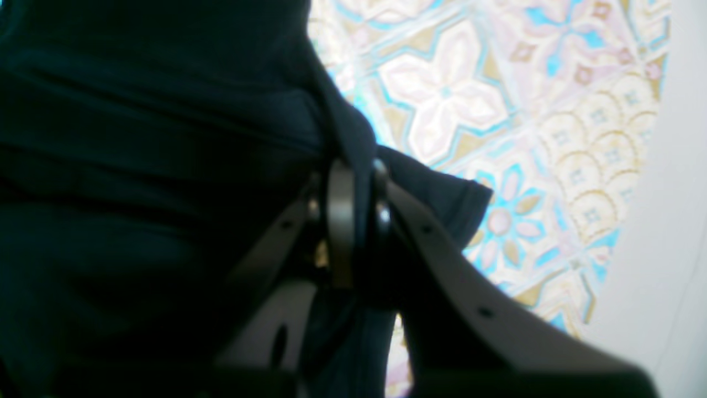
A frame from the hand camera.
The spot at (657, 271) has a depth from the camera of 0.215 metres.
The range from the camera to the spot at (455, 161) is 0.191 metres.
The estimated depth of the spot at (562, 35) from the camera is 0.196 metres.
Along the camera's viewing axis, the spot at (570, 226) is 0.203 metres out.
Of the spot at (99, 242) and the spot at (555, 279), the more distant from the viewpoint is the spot at (555, 279).
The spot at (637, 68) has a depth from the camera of 0.205 metres.
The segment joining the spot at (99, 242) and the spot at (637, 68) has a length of 0.341 metres.
